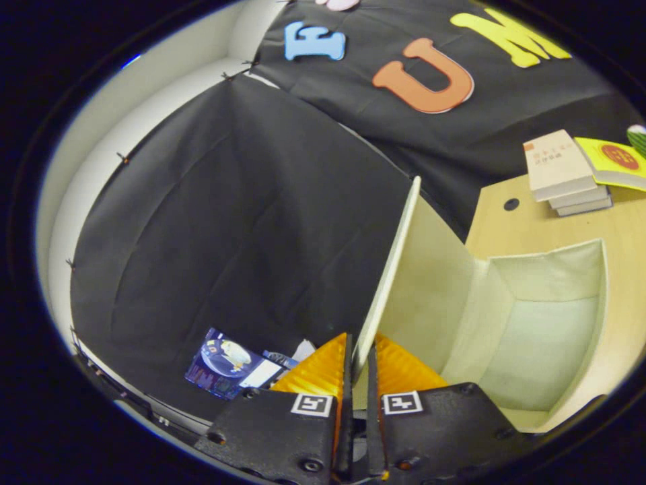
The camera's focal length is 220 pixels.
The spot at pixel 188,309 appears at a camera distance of 75.3 cm.
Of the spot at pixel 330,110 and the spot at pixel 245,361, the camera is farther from the spot at pixel 330,110.
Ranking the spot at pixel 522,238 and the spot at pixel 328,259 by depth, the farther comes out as the spot at pixel 328,259.
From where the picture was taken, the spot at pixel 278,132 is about 77.7 cm away.
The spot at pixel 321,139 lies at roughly 80.5 cm from the camera.
